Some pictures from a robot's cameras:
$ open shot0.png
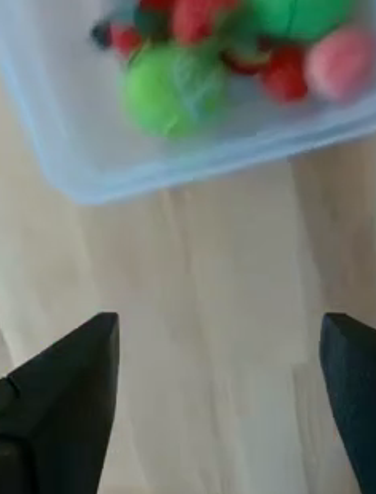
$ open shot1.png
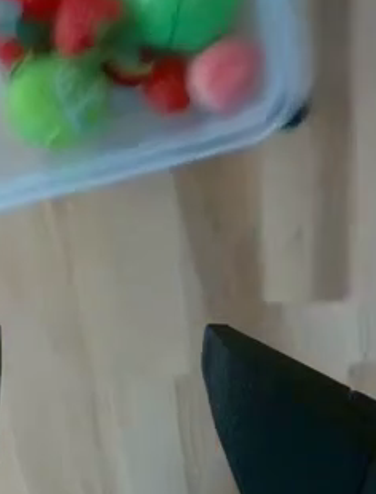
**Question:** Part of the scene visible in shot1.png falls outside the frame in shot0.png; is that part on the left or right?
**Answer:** right

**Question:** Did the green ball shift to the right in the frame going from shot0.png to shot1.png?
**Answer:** no

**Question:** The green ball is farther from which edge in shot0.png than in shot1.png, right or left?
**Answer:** left

